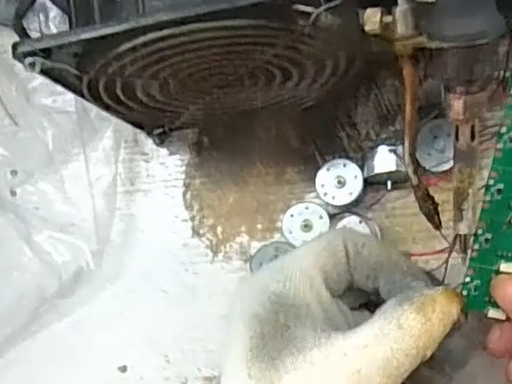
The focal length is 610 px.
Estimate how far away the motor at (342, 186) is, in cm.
30.6
